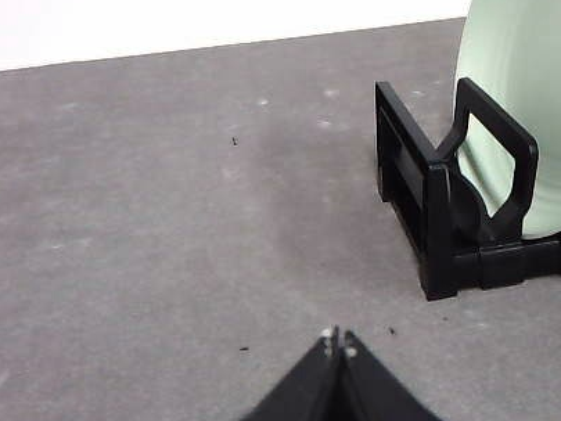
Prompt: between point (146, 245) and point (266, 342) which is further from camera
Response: point (146, 245)

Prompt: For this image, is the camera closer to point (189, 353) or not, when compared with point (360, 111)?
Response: yes

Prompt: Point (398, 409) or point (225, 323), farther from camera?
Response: point (225, 323)

